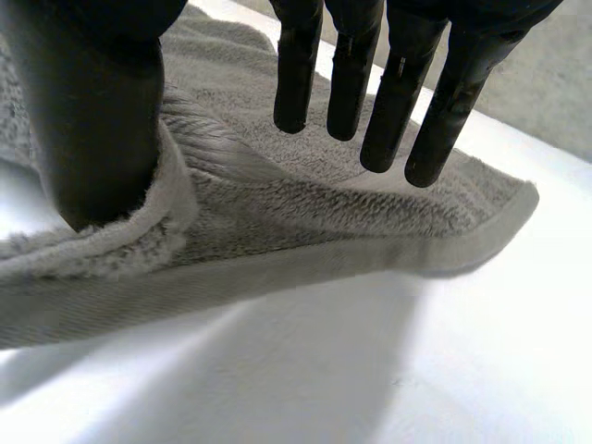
Q: Distance from camera to point (534, 128): does it exceed 300mm?
Options: Yes | No
A: Yes
Q: Distance from camera to point (501, 80): does it exceed 1000mm?
Options: Yes | No
A: No
Q: Distance from camera to point (572, 107): does it exceed 1000mm?
Options: Yes | No
A: No
Q: Distance from camera to point (441, 55): does it exceed 1000mm?
Options: No | Yes
A: No
Q: Distance from camera to point (430, 76): does it exceed 400mm?
Options: Yes | No
A: Yes
Q: Distance from camera to point (494, 137): does it exceed 840mm?
Options: No | Yes
A: No
